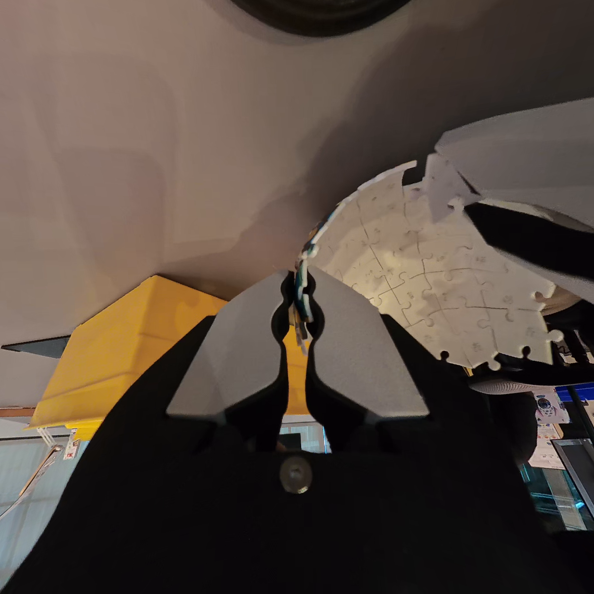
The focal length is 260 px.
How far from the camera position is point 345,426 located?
6.9 centimetres

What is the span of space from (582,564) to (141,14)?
0.508m

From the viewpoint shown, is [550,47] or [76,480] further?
[550,47]

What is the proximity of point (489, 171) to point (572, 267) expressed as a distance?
0.144 feet

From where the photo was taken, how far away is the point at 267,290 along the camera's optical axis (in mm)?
108

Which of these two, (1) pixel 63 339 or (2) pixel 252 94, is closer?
(2) pixel 252 94

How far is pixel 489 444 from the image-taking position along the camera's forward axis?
57mm

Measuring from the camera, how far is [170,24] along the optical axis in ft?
0.259

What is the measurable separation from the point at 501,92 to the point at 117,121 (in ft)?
0.494

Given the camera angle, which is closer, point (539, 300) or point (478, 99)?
point (478, 99)

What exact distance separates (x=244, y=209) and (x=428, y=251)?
4.50 inches

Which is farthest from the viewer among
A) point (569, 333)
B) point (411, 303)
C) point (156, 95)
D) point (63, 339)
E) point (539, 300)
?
point (569, 333)

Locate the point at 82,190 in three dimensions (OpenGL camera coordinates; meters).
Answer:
(-0.108, 0.054, -0.133)

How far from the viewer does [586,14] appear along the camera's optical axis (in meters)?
0.080

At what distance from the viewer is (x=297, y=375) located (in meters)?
0.281

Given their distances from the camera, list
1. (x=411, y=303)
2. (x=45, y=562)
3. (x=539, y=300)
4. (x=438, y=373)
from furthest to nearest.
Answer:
(x=411, y=303)
(x=539, y=300)
(x=438, y=373)
(x=45, y=562)

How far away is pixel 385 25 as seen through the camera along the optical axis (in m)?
0.081

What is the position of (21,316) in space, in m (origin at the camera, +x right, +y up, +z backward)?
(-0.282, -0.020, -0.272)

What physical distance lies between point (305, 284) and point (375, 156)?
0.070 meters

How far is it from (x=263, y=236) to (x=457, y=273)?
0.407 ft

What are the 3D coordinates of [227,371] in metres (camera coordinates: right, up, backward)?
(-0.019, -0.021, -0.074)

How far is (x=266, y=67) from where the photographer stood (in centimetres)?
9.0

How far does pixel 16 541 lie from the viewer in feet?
10.145
